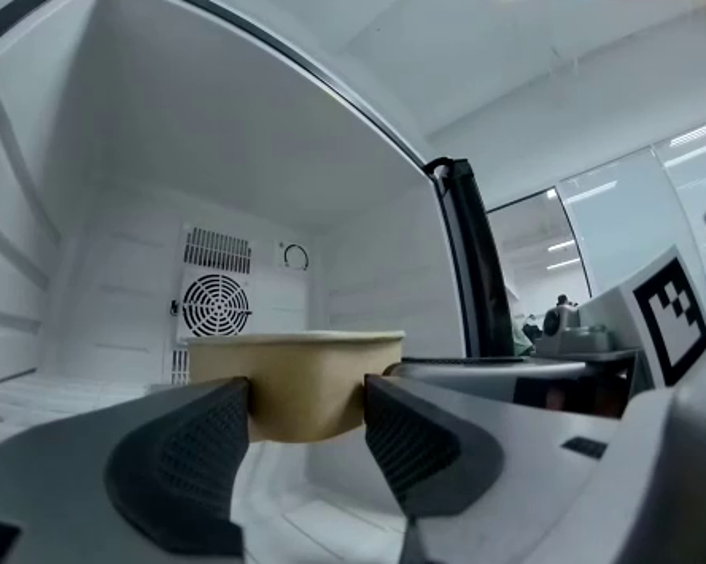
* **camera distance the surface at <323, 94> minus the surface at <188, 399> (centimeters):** 10.2
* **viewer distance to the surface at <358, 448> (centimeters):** 29.5
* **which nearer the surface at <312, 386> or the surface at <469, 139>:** surface at <312, 386>
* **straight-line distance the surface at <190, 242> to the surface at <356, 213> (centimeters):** 23.2
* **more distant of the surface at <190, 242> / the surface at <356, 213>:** surface at <356, 213>
